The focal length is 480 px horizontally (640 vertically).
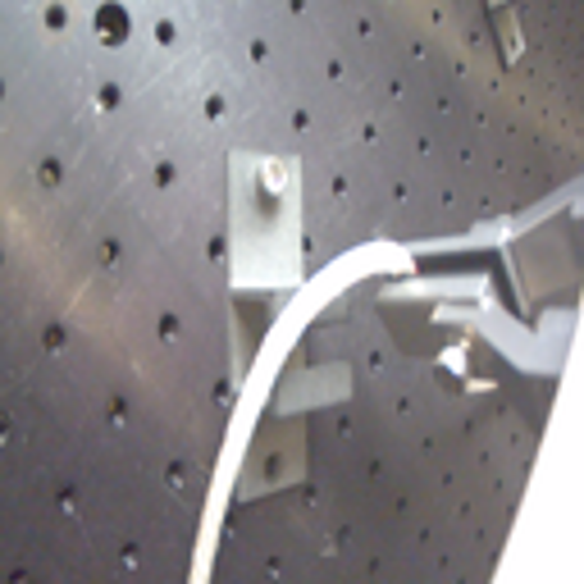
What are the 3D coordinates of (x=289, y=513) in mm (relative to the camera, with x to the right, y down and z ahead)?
(-2, 58, 164)

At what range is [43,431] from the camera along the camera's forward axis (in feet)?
0.377

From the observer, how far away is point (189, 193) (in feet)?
0.461

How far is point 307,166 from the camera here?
0.167m

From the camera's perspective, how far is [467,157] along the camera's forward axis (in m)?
0.230

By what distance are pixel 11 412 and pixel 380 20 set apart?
0.580 feet

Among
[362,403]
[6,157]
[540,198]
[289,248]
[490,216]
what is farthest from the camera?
[540,198]

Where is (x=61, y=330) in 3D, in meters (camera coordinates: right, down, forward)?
(-0.069, 0.008, 0.129)

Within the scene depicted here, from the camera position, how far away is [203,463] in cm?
14.4

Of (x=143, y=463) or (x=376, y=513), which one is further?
(x=376, y=513)

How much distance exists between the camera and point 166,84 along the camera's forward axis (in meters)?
0.135

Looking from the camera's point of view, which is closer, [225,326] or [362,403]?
[225,326]

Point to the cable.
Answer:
(266, 367)

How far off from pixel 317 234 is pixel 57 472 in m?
0.104

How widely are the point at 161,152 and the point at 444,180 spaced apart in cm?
13.6

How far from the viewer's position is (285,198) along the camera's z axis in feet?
0.519

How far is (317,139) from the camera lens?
0.169 meters

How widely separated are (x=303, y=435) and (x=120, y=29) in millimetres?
118
